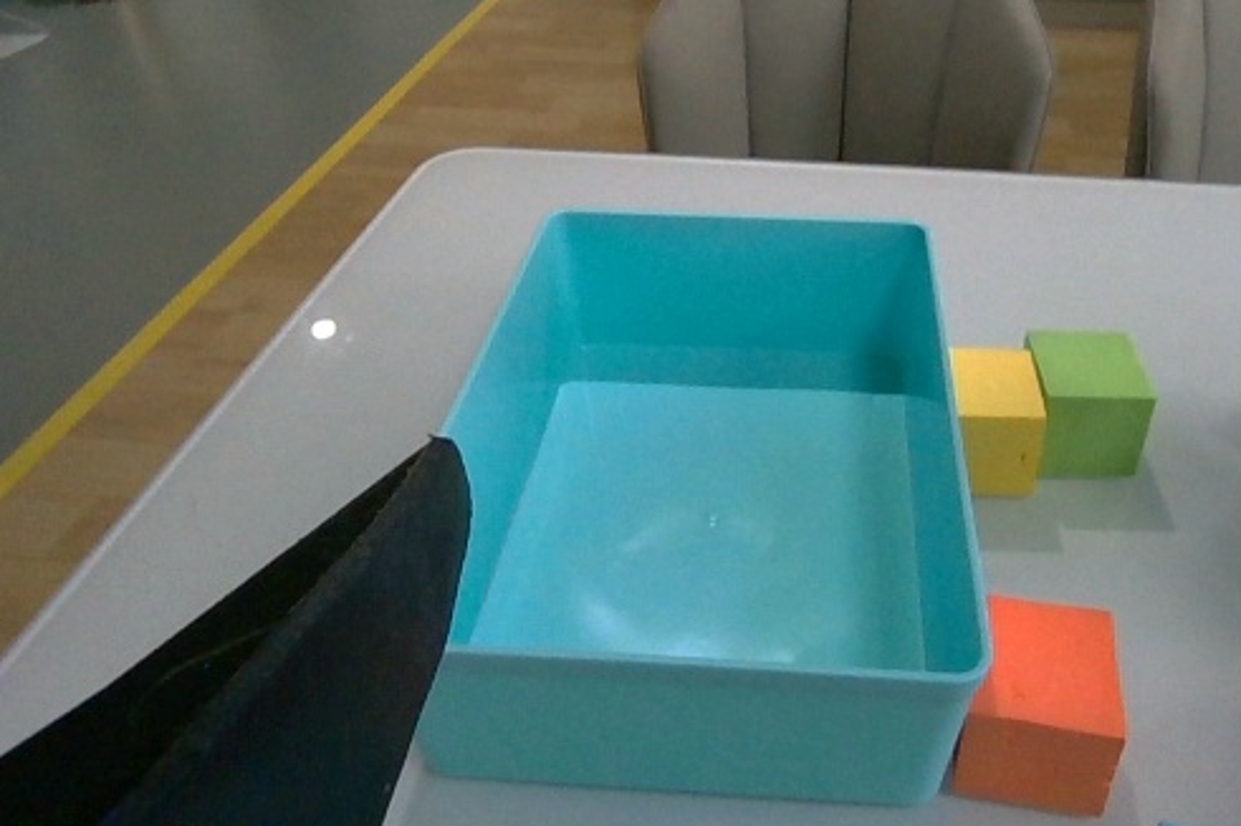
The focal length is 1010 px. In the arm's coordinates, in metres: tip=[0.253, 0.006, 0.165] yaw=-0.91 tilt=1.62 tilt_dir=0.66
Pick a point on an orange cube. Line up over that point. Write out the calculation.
Orange cube: at (1042, 736)
Going straight down, the gripper lands: below the picture
Offset right in the picture ~ 0.107 m
Offset up in the picture ~ 0.184 m
Picture right, in the arm's axes = (cos(yaw), sin(yaw)) = (cos(-0.91), sin(-0.91)) = (0.614, -0.790)
Picture up, in the arm's axes = (-sin(yaw), cos(yaw)) = (0.790, 0.614)
Move = offset right * picture right + offset up * picture up = 0.107 * (0.614, -0.790) + 0.184 * (0.790, 0.614) = (0.211, 0.028) m
New position = tip + move = (0.253, 0.006) + (0.211, 0.028) = (0.464, 0.034) m
Length of the move = sqrt(0.211**2 + 0.028**2) = 0.213 m
Lined up before the move (within 0.02 m)? 0.213 >= 0.02, so no
